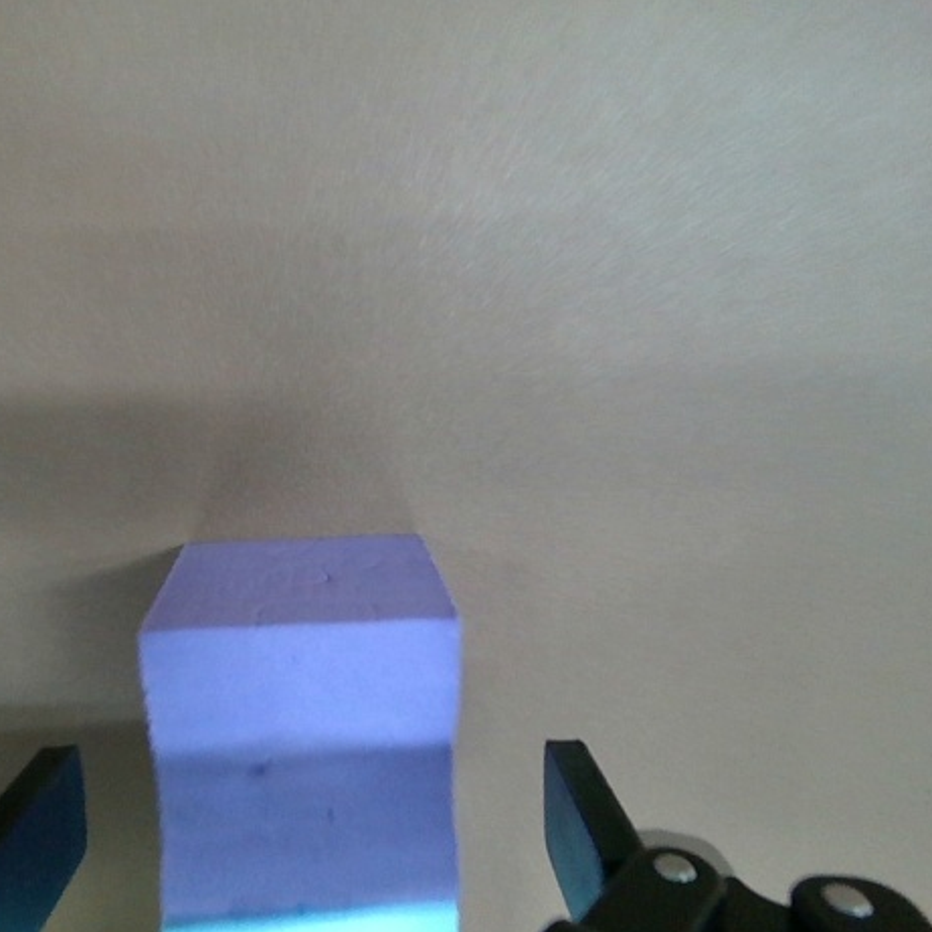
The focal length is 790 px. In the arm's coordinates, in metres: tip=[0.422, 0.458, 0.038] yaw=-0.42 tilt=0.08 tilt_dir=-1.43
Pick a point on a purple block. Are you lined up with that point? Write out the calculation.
Purple block: at (304, 761)
Going straight down, the gripper lands at: (315, 757)
Error right in the picture ≈ -0.001 m
Error up in the picture ≈ 0.010 m
Picture right, in the arm's axes = (cos(yaw), sin(yaw)) = (cos(-0.42), sin(-0.42)) = (0.913, -0.408)
Picture up, in the arm's axes = (-sin(yaw), cos(yaw)) = (0.408, 0.913)
Move = error right * picture right + error up * picture up = -0.001 * (0.913, -0.408) + 0.010 * (0.408, 0.913) = (0.003, 0.010) m
Target = tip + move = (0.422, 0.458) + (0.003, 0.010) = (0.425, 0.468) m
Distance to move = sqrt(0.003^2 + 0.010^2) = 0.010 m
Lined up (within 0.02 m)? 0.010 < 0.02, so yes
